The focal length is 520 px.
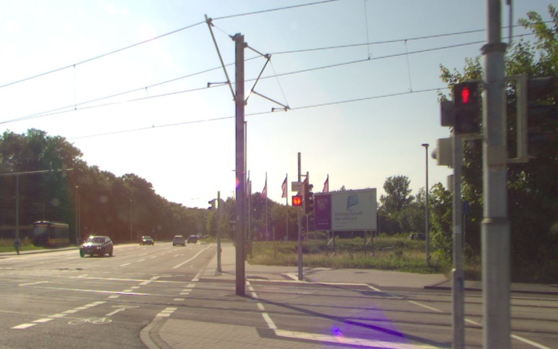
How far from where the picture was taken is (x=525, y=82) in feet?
17.8

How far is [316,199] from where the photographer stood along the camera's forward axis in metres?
56.7

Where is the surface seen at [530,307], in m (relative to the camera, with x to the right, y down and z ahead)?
(5.91, 3.00, 12.00)

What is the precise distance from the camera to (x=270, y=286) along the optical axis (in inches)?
670

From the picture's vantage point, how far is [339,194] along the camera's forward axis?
2153 inches

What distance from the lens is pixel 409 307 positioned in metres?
12.1

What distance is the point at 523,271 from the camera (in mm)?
19798

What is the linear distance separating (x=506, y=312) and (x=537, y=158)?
1.57 metres

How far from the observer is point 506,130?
549 cm

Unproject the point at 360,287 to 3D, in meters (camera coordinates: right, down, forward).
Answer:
(2.62, 3.51, 16.47)

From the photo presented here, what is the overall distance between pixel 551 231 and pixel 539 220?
0.61m

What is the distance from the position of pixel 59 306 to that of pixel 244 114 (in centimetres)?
703

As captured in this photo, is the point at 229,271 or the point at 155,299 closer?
the point at 155,299

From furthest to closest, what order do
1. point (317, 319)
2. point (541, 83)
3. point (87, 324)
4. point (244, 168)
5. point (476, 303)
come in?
point (244, 168), point (476, 303), point (317, 319), point (87, 324), point (541, 83)

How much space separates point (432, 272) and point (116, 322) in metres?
15.8

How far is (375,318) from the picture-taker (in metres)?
10.5

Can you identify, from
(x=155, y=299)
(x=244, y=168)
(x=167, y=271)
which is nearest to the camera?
(x=155, y=299)

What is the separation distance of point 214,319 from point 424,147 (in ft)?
51.0

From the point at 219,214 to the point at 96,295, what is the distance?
30.7 ft

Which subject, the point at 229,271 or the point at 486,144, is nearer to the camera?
the point at 486,144

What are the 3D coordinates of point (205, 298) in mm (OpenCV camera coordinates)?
(-2038, 3287, 14079)

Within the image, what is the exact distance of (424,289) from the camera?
618 inches
